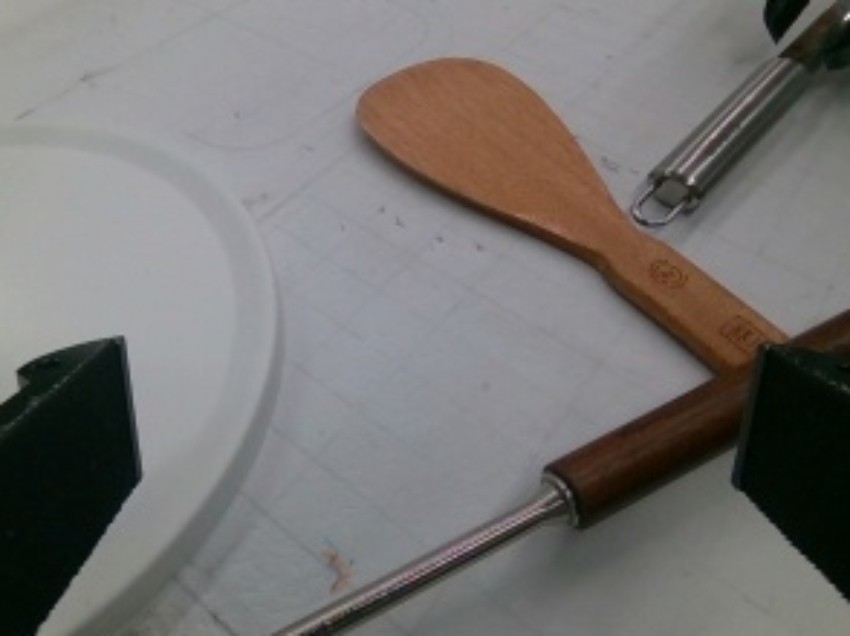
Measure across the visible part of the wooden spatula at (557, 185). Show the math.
Real size: about 17.9 cm
Opposite edges: (390, 76), (779, 330)
Size in the image = sqrt((779 - 390)^2 + (330 - 76)^2) = 465 px
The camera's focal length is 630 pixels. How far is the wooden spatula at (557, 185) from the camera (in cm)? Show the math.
Depth = focal length * real size / size in the image = 630 * 17.9 / 465 = 24.3 cm
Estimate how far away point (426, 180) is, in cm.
23.6
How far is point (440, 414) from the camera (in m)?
0.182
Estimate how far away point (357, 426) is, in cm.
18.0
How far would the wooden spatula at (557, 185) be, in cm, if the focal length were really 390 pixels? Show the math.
Depth = focal length * real size / size in the image = 390 * 17.9 / 465 = 15.0 cm
